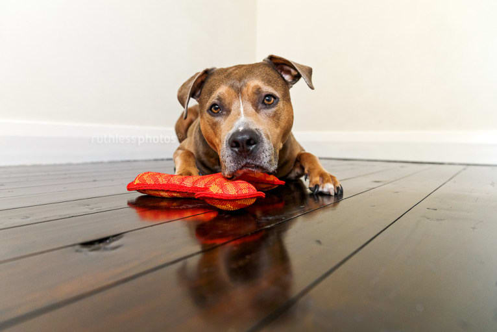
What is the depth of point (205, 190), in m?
0.47
